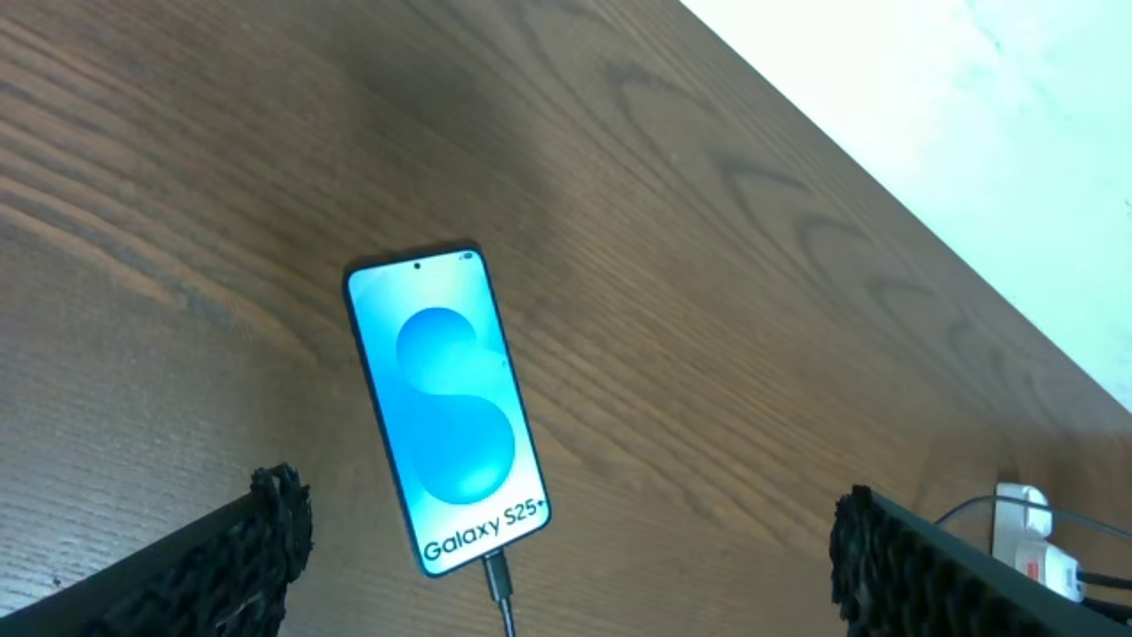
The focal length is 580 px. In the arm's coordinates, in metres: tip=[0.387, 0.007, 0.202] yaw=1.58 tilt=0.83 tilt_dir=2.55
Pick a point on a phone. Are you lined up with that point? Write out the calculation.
Phone: pixel (421, 308)
Going straight down, the gripper lands at: (332, 461)
Gap right in the picture ≈ 0.035 m
Gap up in the picture ≈ 0.076 m
Picture right, in the arm's axes = (cos(yaw), sin(yaw)) = (cos(1.58), sin(1.58)) = (-0.009, 1.000)
Picture up, in the arm's axes = (-sin(yaw), cos(yaw)) = (-1.000, -0.009)
Move = gap right × picture right + gap up × picture up = 0.035 × (-0.009, 1.000) + 0.076 × (-1.000, -0.009) = (-0.076, 0.034) m
New position = tip + move = (0.387, 0.007) + (-0.076, 0.034) = (0.311, 0.041) m
Length of the move = √((-0.076)² + 0.034²) = 0.083 m
Lined up (within 0.02 m)? 0.083 ≥ 0.02, so no
